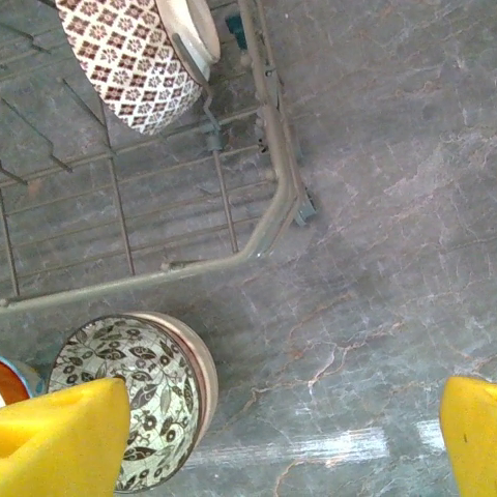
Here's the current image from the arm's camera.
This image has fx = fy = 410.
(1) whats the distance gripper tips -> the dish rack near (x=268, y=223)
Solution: approx. 9.8 cm
